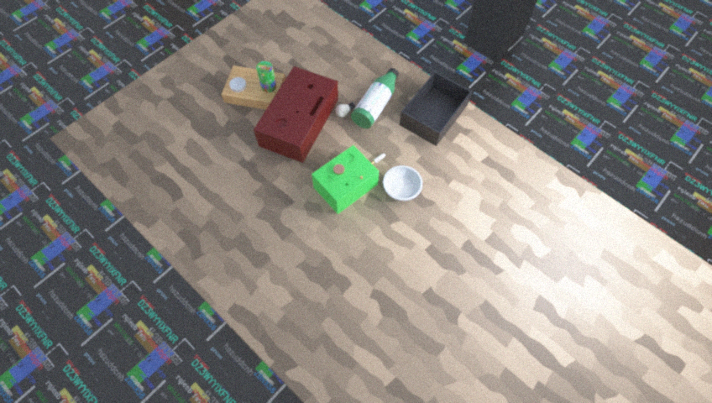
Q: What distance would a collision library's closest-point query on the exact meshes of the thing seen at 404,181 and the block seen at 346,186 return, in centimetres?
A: about 1.2 cm
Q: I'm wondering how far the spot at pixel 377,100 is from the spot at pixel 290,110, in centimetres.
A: about 20.9 cm
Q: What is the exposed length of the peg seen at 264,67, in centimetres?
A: about 6.9 cm
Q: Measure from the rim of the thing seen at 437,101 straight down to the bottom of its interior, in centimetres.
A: about 5.2 cm
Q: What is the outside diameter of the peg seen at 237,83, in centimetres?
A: about 4.0 cm
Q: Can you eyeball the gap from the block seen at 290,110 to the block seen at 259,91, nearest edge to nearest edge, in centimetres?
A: about 1.0 cm
